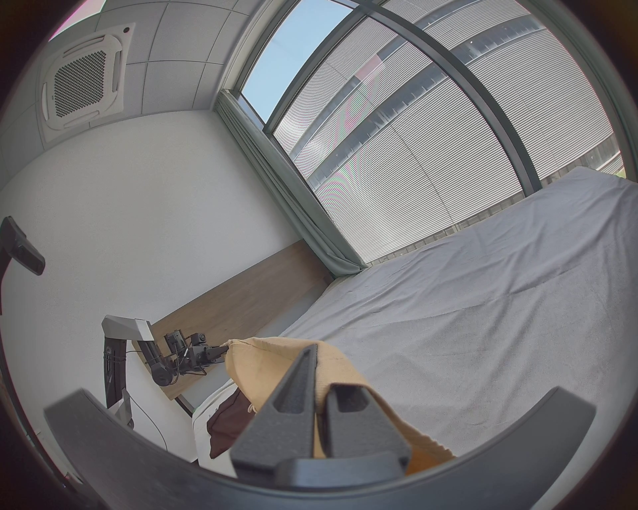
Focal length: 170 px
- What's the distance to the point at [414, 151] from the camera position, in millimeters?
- 914 millimeters
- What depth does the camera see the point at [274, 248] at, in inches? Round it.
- 55 inches
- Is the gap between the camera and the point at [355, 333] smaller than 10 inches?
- No
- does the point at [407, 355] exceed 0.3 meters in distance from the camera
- Yes
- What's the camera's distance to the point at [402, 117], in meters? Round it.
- 0.86 meters
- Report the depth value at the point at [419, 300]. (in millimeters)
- 547 millimeters
